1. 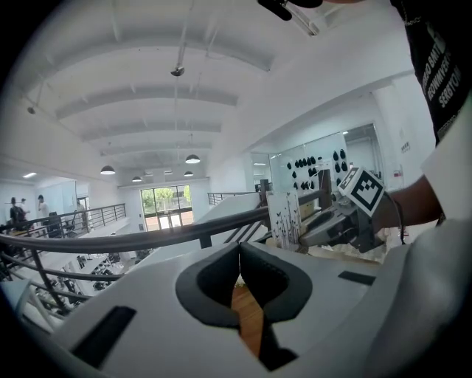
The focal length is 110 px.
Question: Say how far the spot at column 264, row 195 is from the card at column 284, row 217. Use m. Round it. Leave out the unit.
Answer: 2.4

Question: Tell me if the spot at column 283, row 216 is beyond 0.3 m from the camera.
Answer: no

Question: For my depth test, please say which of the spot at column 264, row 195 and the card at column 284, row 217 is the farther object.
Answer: spot at column 264, row 195

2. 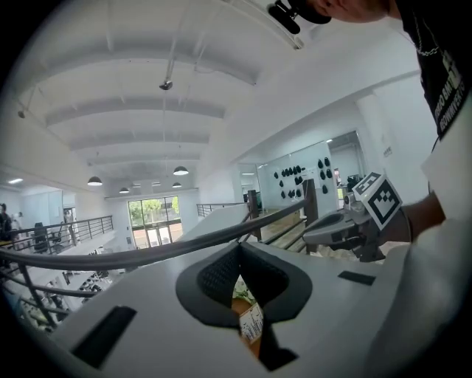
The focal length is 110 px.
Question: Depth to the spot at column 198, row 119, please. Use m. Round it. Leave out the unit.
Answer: 3.1

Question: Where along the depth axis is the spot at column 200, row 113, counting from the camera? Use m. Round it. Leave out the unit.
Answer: 2.7

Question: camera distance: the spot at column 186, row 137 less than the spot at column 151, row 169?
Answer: yes

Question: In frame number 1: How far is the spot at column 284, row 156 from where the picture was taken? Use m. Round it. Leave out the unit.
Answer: 4.0

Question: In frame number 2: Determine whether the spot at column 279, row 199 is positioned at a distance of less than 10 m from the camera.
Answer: yes

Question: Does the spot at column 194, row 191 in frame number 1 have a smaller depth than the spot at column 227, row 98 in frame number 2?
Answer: no

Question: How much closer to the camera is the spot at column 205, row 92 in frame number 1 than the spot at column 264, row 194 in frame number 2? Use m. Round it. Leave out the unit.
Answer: 2.0

